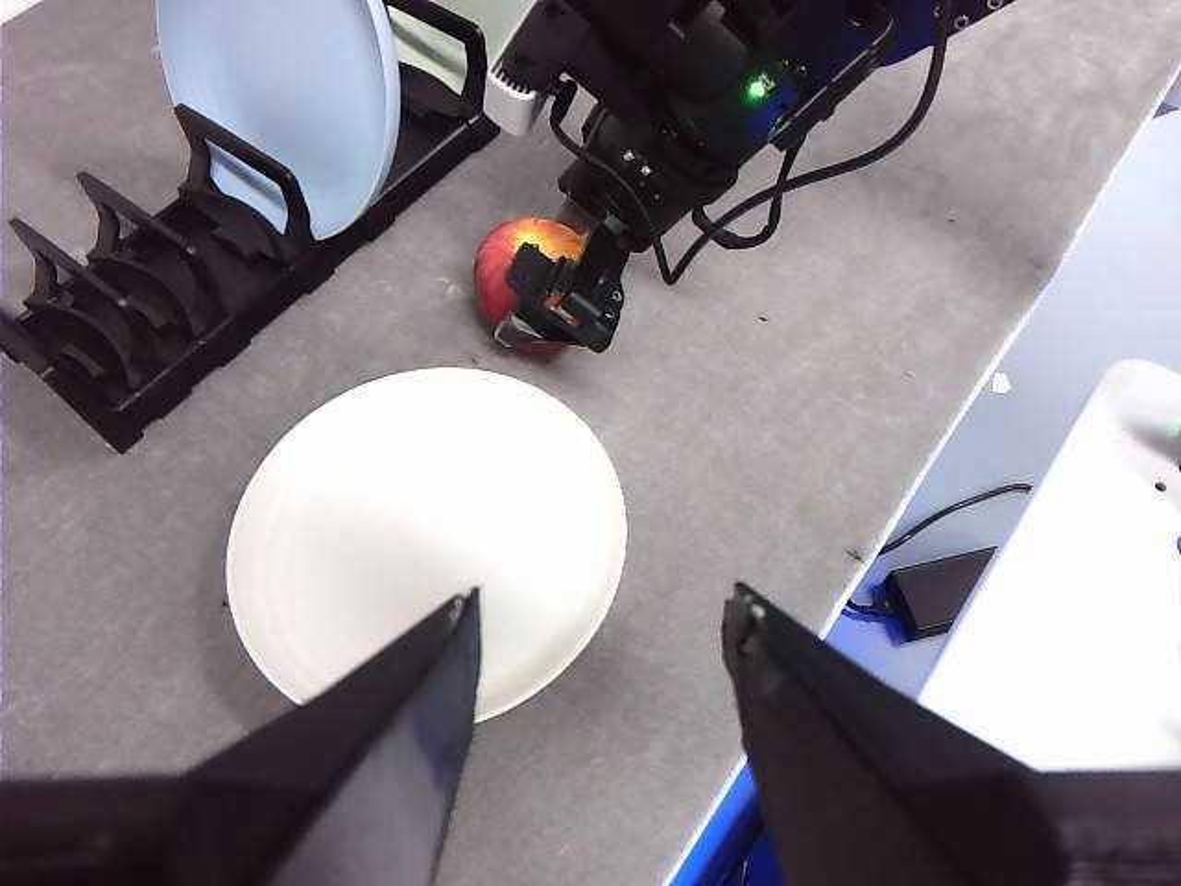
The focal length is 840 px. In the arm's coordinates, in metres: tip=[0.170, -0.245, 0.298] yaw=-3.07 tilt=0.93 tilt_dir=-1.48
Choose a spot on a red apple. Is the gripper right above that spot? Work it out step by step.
Red apple: at (495, 274)
Spot straight below the gripper: (621, 859)
Error right in the picture ≈ -0.066 m
Error up in the picture ≈ 0.286 m
Picture right, in the arm's axes = (cos(yaw), sin(yaw)) = (cos(-3.07), sin(-3.07)) = (-0.997, -0.072)
Picture up, in the arm's axes = (-sin(yaw), cos(yaw)) = (0.072, -0.997)
Move = error right * picture right + error up * picture up = -0.066 * (-0.997, -0.072) + 0.286 * (0.072, -0.997) = (0.086, -0.280) m
Target = tip + move = (0.170, -0.245) + (0.086, -0.280) = (0.256, -0.525) m
Length of the move = sqrt(0.086^2 + (-0.280)^2) = 0.293 m
Lined up (within 0.02 m)? 0.293 >= 0.02, so no
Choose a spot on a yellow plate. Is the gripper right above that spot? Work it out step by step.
Yellow plate: at (427, 536)
Spot straight below the gripper: (621, 859)
Error right in the picture ≈ -0.101 m
Error up in the picture ≈ 0.154 m
Picture right, in the arm's axes = (cos(yaw), sin(yaw)) = (cos(-3.07), sin(-3.07)) = (-0.997, -0.072)
Picture up, in the arm's axes = (-sin(yaw), cos(yaw)) = (0.072, -0.997)
Move = error right * picture right + error up * picture up = -0.101 * (-0.997, -0.072) + 0.154 * (0.072, -0.997) = (0.112, -0.146) m
Target = tip + move = (0.170, -0.245) + (0.112, -0.146) = (0.282, -0.391) m
Length of the move = sqrt(0.112^2 + (-0.146)^2) = 0.184 m
Lined up (within 0.02 m)? 0.184 >= 0.02, so no
